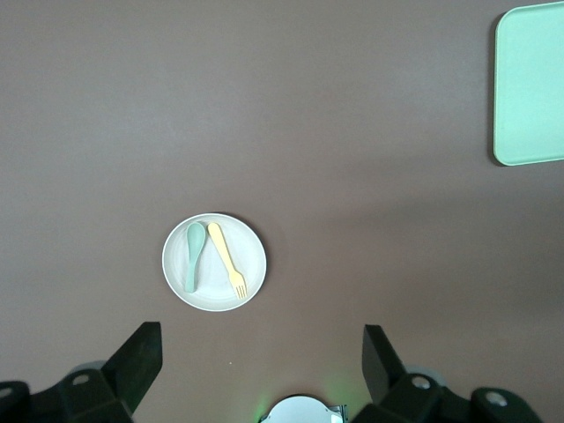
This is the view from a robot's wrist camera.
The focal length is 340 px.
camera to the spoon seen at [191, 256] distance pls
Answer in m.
Somewhere near 0.657 meters.
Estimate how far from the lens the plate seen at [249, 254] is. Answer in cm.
The depth is 66.9 centimeters.
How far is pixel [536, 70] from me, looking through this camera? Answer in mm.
Its depth is about 598 millimeters.
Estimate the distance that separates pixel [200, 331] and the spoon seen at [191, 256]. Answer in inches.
Roughly 6.8 inches.
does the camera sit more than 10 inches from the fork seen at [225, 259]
yep
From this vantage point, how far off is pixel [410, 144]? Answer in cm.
Maybe 62.8 centimeters.
